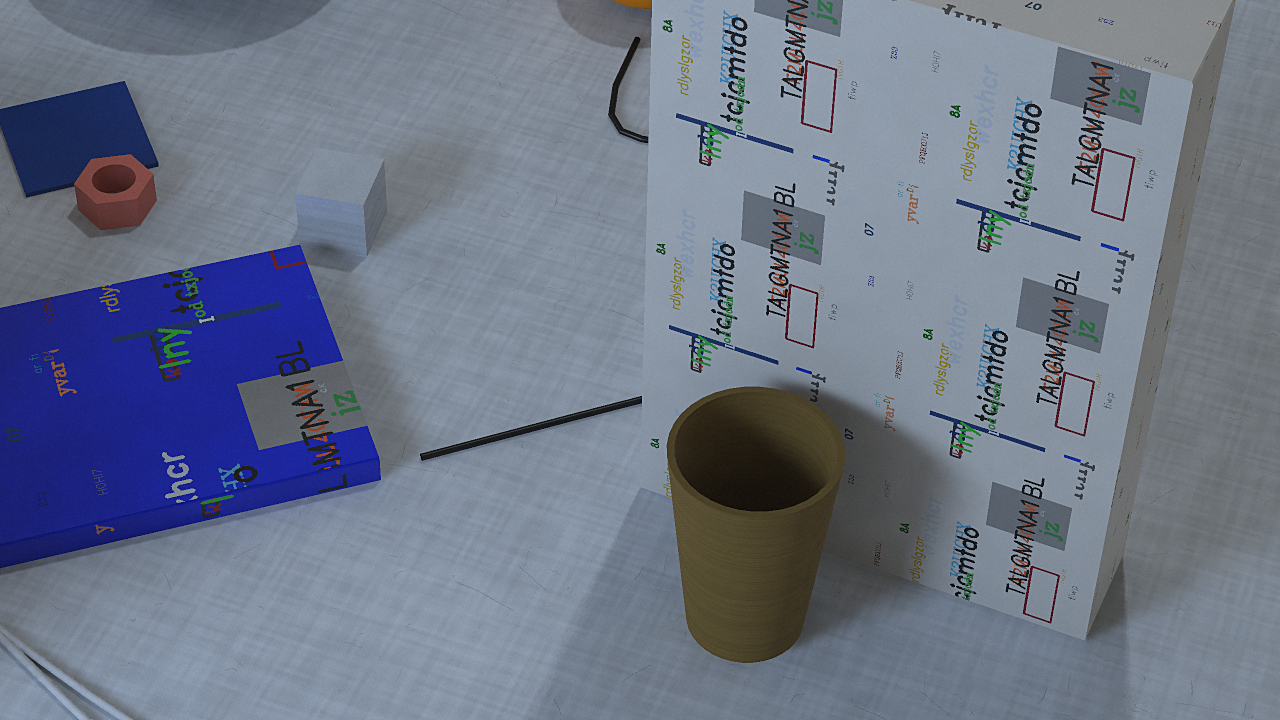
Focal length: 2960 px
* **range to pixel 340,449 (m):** 1.28
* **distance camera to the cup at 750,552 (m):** 1.15
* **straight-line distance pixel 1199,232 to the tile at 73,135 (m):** 0.54
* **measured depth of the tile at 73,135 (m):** 1.43
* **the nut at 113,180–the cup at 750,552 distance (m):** 0.42
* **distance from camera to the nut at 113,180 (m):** 1.41
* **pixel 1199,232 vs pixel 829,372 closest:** pixel 829,372
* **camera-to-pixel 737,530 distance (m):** 1.14
